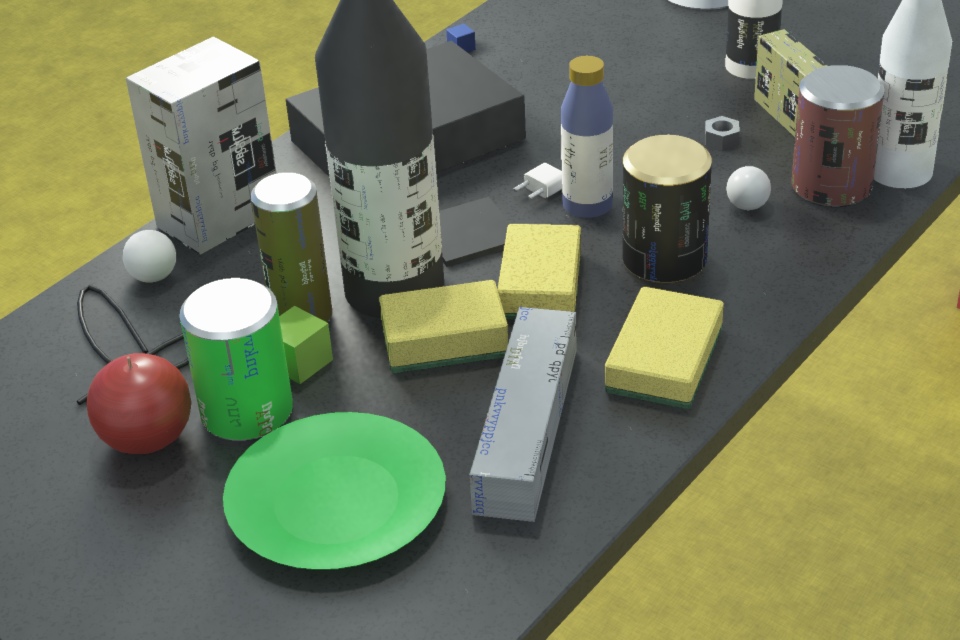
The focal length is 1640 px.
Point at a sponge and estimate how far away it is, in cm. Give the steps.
Position in the image: (443, 326)
Opposite edges: (384, 334), (504, 317)
Size in the image = sqrt((504 - 384)^2 + (334 - 317)^2) = 121 px
Real size ≈ 9.8 cm
Depth = focal length * real size / size in the image = 1640 * 9.8 / 121 = 132.8 cm
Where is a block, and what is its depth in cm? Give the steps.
Position in the image: (305, 343)
Opposite edges: (301, 309), (312, 374)
Size in the image = sqrt((312 - 301)^2 + (374 - 309)^2) = 66 px
Real size ≈ 5.4 cm
Depth = focal length * real size / size in the image = 1640 * 5.4 / 66 = 134.2 cm
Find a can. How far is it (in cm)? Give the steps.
Position in the image: (837, 135)
Opposite edges: (827, 206), (844, 65)
Size in the image = sqrt((844 - 827)^2 + (206 - 65)^2) = 142 px
Real size ≈ 12.7 cm
Depth = focal length * real size / size in the image = 1640 * 12.7 / 142 = 146.7 cm
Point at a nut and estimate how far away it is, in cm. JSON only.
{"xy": [722, 133], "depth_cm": 157.0}
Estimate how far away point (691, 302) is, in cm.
134.9
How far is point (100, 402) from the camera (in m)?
1.240
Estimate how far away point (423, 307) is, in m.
1.352
